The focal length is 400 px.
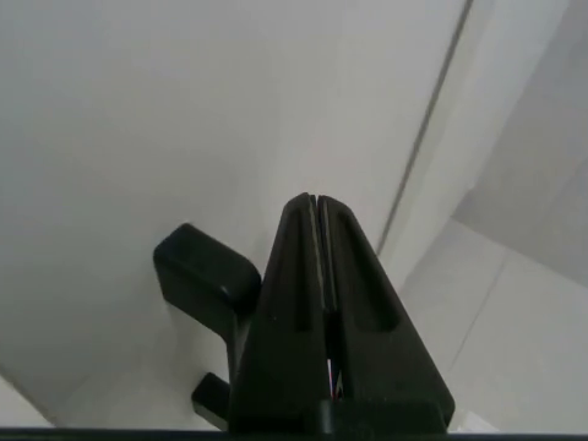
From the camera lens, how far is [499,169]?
37.14 inches

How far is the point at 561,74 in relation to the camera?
0.77m

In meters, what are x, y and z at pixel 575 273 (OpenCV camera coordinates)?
(0.681, 0.129, 0.972)

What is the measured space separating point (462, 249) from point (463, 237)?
0.05 metres

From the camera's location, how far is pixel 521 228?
0.99m

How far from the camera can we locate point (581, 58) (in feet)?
2.43

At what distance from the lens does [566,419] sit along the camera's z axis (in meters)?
0.78

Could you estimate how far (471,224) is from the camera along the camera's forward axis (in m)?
1.07

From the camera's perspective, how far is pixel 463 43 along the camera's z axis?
1.128 ft

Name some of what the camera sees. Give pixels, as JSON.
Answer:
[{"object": "black door handle", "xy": [207, 276]}]

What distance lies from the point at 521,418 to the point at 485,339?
16.6cm

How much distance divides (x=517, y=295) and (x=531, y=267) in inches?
4.52

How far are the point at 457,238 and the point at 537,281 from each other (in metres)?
0.21

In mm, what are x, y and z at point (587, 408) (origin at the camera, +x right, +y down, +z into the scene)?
(580, 372, 793)

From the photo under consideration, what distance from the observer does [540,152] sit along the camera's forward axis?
87.1 centimetres
